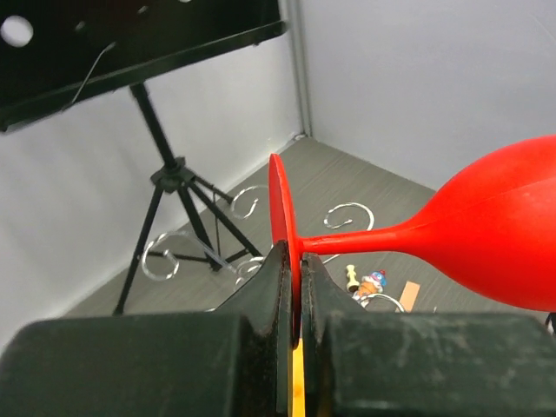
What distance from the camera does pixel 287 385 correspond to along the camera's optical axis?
0.205 feet

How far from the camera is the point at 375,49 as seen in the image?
0.793m

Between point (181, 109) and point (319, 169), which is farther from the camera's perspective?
point (319, 169)

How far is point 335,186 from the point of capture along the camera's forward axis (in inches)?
35.46

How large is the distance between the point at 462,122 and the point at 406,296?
378 mm

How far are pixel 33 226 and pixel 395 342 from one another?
0.775 meters

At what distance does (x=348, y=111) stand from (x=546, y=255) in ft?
2.847

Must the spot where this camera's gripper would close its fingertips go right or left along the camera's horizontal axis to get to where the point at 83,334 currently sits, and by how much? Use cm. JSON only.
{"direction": "left", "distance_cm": 2.6}

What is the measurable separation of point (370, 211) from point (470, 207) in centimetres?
69.9

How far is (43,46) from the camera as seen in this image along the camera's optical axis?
38.8 cm

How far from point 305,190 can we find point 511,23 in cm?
52.1

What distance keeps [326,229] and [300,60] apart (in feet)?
1.465

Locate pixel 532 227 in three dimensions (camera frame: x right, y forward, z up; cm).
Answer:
(9.0, 12.5, -0.7)

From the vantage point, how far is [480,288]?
0.147m

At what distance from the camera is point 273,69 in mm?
923

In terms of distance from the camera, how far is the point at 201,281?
29.95 inches

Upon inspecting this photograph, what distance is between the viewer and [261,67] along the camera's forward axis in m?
0.893

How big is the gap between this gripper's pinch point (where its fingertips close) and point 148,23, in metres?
0.383

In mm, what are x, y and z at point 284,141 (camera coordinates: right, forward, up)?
(21, 1060, 189)

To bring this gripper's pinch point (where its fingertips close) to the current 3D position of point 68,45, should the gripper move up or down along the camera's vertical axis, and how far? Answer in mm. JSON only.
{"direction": "up", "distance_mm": 185}

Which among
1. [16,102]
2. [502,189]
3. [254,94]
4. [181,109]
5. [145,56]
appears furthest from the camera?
[254,94]

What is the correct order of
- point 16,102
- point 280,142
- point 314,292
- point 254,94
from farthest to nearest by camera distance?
point 280,142, point 254,94, point 16,102, point 314,292

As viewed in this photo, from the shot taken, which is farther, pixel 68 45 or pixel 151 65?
pixel 151 65

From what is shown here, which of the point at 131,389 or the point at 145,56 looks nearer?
the point at 131,389

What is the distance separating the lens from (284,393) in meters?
0.063

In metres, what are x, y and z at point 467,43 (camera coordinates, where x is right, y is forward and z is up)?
(0.343, 0.648, 0.299)

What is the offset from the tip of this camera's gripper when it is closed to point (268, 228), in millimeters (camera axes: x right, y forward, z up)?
(-29, 687, -27)
